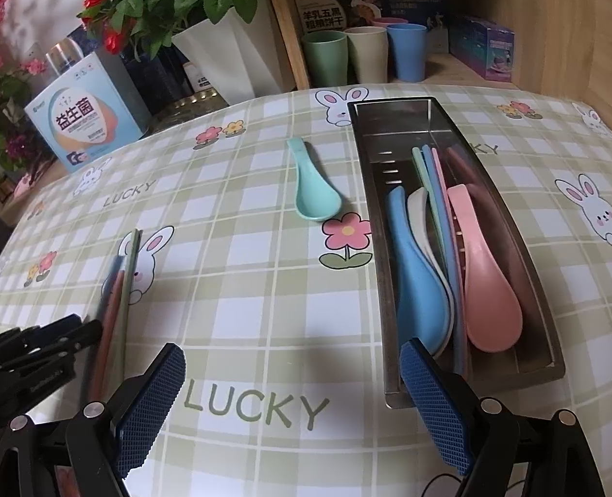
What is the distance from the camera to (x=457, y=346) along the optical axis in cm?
14.2

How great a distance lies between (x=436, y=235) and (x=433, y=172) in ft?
0.229

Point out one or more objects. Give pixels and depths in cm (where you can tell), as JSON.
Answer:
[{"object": "blue spoon", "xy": [416, 286], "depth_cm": 16.9}, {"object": "white plant pot", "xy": [237, 58], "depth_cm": 36.9}, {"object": "teal spoon", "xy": [311, 189], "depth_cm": 25.3}, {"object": "steel tray", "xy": [391, 286]}, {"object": "light-blue box", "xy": [86, 116], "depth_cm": 47.6}, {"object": "pink spoon", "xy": [488, 296], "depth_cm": 15.5}]

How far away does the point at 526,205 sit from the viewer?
210 millimetres

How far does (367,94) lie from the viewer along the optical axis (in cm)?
36.9

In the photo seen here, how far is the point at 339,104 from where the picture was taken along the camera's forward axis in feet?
1.201

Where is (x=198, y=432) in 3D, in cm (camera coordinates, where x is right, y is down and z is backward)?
(-6.5, 11.3, -15.1)

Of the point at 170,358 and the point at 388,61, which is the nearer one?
the point at 170,358

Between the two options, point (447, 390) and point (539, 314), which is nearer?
point (447, 390)

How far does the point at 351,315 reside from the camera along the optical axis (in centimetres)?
18.5

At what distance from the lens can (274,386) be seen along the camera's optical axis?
0.539ft

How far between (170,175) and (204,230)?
5.47 inches

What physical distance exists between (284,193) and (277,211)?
24mm

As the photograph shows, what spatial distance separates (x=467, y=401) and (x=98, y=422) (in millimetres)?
104

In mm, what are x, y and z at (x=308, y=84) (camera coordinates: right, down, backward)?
(7, -241, -396)

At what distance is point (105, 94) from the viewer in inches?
17.63

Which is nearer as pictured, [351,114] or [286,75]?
[351,114]

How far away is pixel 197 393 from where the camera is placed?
0.168 metres
